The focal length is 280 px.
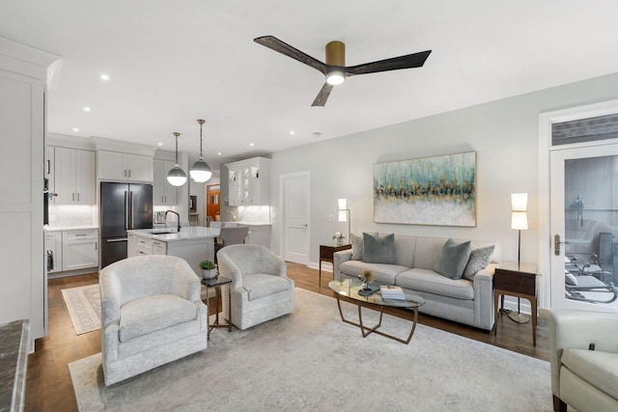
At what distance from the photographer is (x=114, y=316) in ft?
6.89

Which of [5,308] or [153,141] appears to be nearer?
[5,308]

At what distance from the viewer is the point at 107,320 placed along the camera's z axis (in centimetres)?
208

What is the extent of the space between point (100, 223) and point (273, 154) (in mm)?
3931

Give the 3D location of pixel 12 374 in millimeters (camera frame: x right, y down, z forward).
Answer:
(-975, 555, 907)

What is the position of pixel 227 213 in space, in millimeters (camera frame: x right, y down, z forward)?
(-2421, 229, 8195)

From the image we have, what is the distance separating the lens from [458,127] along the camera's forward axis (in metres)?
3.96

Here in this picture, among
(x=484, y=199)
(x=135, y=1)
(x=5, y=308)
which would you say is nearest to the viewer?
(x=135, y=1)

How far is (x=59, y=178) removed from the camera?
5.37 meters

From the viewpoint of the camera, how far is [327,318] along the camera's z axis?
326 cm

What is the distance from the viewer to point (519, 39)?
7.57 feet

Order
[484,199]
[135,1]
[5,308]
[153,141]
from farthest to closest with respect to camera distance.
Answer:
[153,141], [484,199], [5,308], [135,1]

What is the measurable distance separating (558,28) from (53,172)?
7.59 m

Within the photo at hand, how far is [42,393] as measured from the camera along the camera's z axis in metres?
1.98

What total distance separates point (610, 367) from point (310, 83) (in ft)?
10.5

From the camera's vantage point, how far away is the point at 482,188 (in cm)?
377

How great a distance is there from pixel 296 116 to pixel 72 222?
515 cm

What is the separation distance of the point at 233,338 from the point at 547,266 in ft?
12.1

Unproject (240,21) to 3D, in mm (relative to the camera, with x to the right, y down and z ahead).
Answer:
(-518, -1405, 2104)

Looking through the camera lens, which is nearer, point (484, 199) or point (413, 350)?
point (413, 350)

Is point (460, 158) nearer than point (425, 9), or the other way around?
point (425, 9)

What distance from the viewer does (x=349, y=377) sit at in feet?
7.06

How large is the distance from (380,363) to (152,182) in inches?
238
